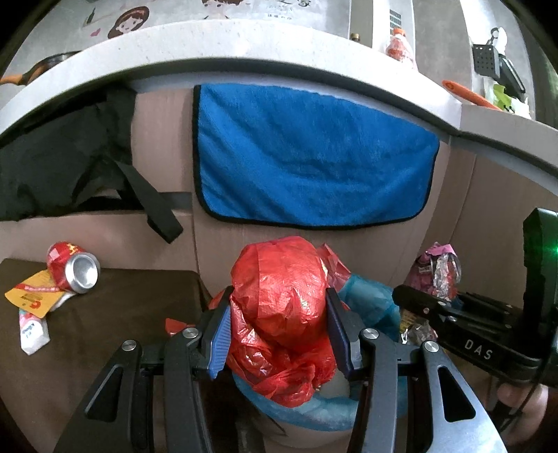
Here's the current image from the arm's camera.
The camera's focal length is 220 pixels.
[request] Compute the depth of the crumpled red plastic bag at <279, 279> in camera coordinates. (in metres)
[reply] 0.101m
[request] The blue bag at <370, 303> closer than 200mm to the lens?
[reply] no
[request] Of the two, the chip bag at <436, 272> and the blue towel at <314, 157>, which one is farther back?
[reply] the blue towel
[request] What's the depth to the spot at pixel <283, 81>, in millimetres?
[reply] 204mm
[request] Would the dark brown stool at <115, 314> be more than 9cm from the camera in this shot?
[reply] yes
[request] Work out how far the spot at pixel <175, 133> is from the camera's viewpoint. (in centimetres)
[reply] 20.4cm
